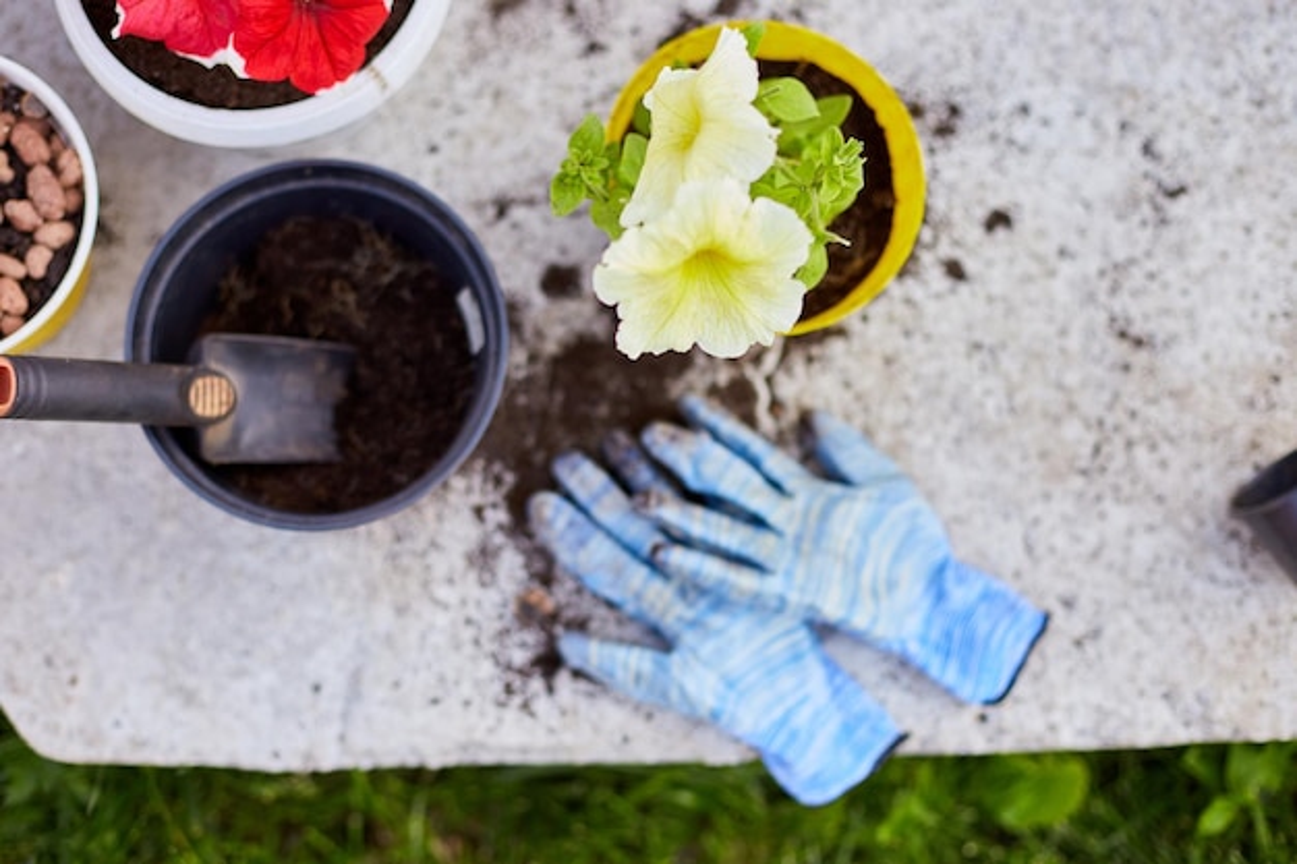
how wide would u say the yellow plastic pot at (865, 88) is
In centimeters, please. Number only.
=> 14.7
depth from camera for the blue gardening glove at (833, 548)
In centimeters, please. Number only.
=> 103.9
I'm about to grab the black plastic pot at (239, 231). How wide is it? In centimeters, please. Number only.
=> 18.1
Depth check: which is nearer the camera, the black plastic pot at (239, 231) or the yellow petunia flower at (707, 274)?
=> yellow petunia flower
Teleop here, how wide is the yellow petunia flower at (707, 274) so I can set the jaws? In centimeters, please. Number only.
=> 8.5
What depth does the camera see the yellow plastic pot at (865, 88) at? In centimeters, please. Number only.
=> 97.0
